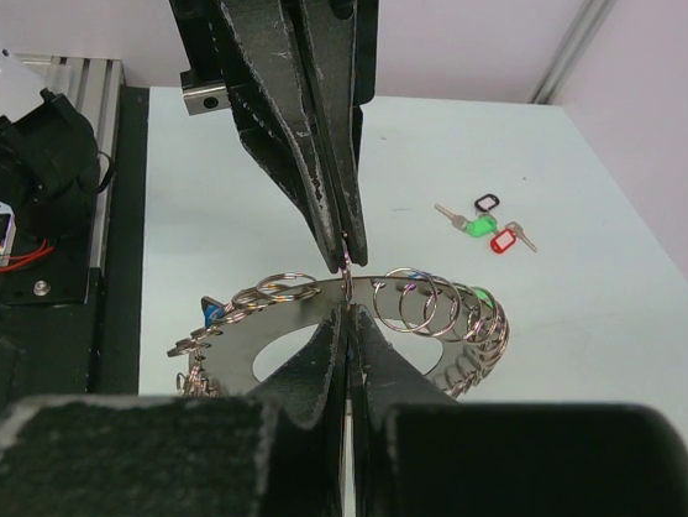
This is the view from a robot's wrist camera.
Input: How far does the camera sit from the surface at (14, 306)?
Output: 448 mm.
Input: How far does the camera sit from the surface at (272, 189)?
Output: 606 mm.
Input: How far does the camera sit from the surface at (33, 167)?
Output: 397 mm.
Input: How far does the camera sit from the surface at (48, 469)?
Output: 32 mm.
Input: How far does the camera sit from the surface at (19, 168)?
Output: 398 mm.
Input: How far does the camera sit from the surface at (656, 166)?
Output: 692 mm.
